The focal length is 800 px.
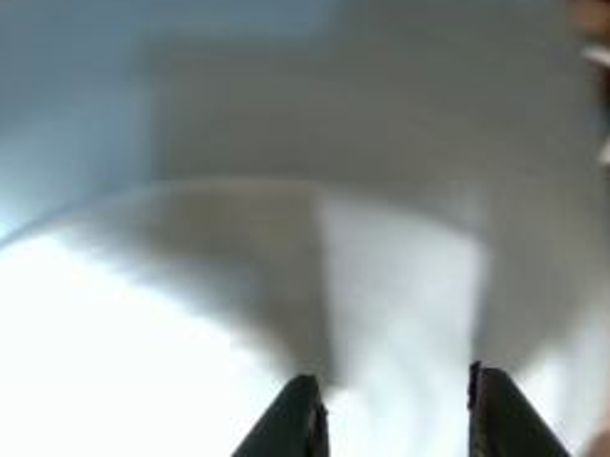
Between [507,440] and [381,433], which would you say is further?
[381,433]

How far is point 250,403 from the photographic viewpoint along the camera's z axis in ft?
0.31

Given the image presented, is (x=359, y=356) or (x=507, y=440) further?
(x=359, y=356)

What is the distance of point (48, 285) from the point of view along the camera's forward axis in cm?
8.9

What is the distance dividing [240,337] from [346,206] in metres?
0.02

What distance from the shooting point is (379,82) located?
0.279 ft

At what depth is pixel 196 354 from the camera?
3.63 inches

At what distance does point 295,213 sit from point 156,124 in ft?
0.06

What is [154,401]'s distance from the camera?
0.320 ft

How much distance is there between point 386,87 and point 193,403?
0.140ft

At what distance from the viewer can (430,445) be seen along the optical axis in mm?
102

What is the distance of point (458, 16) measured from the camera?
0.09m

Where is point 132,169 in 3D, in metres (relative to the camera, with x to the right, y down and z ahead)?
(-0.017, -0.006, 0.083)

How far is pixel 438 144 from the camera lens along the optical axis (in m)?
0.09

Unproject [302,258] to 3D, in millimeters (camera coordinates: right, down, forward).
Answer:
(0, 3, 86)

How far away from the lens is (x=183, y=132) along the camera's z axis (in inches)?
3.25

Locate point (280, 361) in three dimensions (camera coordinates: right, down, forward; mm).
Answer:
(-2, 15, 92)

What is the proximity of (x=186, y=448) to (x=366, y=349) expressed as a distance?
0.03 meters

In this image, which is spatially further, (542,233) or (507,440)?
(542,233)

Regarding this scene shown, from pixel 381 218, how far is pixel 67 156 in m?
0.03

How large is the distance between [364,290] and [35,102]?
0.04m
